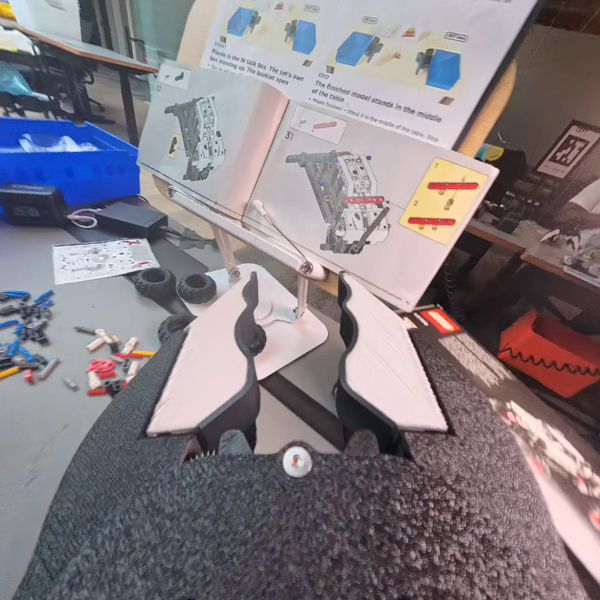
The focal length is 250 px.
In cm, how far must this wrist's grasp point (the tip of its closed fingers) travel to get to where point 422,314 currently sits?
16.9

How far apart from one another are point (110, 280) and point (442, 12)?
1.596 feet

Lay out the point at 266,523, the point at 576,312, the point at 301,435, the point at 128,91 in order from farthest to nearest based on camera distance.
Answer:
1. the point at 128,91
2. the point at 576,312
3. the point at 301,435
4. the point at 266,523

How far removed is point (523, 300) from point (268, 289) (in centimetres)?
228.6

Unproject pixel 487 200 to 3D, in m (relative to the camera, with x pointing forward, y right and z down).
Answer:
(1.745, 1.301, -0.690)

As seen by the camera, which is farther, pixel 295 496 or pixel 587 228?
pixel 587 228

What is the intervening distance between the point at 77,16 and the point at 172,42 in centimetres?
173.5

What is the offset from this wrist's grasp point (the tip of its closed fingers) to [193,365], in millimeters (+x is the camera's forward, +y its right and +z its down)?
(-75, -33, 35)

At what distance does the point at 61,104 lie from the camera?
9.356ft

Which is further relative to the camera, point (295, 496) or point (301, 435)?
point (301, 435)

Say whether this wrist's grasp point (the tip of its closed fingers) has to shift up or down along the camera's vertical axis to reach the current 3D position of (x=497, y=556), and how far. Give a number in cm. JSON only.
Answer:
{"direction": "down", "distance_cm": 5.6}

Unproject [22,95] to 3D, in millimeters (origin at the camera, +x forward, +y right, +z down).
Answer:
(1967, -2167, -1595)

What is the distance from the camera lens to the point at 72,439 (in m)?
0.232

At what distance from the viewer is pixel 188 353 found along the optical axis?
8.3 centimetres

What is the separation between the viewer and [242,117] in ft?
0.820

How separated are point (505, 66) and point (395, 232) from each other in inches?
5.32

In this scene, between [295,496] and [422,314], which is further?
[422,314]

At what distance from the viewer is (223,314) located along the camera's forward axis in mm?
100

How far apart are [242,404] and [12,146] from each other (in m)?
0.835

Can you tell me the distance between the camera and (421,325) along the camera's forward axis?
246 millimetres

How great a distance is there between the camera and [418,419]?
6.4cm

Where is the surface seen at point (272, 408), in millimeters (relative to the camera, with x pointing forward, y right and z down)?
(297, -33, 129)

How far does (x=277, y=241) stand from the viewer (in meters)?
0.254

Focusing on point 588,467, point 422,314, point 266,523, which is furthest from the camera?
point 422,314

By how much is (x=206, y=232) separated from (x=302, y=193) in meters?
0.489

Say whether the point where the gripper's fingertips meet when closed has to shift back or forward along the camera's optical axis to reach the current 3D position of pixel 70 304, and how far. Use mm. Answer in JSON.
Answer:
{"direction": "forward", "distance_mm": 186}

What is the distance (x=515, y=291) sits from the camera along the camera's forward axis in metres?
1.668
